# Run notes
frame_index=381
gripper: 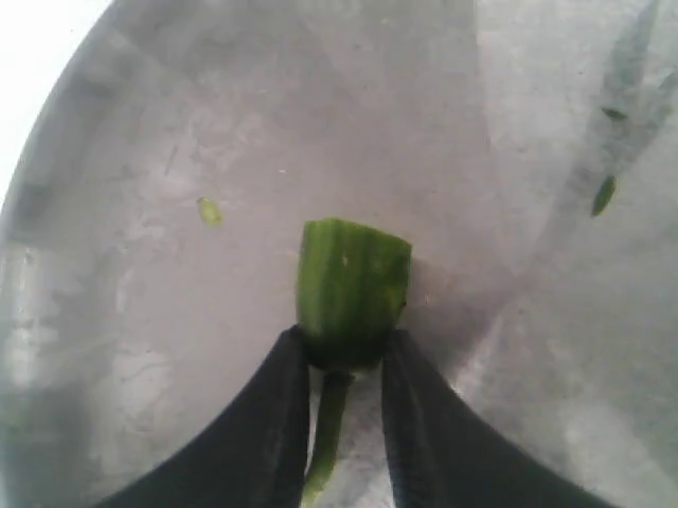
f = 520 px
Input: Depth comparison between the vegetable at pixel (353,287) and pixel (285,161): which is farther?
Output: Pixel (285,161)
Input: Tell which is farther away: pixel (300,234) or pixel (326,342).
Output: Pixel (300,234)
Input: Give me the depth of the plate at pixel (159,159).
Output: Roughly 0.147 m
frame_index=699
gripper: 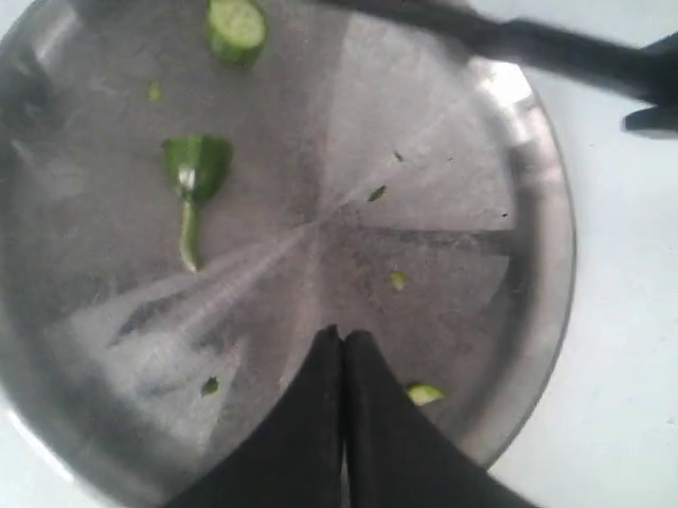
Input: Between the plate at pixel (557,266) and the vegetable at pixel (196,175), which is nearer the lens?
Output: The vegetable
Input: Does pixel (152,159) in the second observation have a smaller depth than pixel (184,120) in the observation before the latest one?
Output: No
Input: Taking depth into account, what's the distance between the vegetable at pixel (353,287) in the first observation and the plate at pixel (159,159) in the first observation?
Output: Roughly 0.071 m
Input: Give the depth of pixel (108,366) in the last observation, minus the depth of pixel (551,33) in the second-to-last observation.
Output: 0.046 m
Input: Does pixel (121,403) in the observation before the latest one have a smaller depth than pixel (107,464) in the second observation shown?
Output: Yes
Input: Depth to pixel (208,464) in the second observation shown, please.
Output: Roughly 0.199 m
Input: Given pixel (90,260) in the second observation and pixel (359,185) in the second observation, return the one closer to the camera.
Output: Pixel (90,260) in the second observation
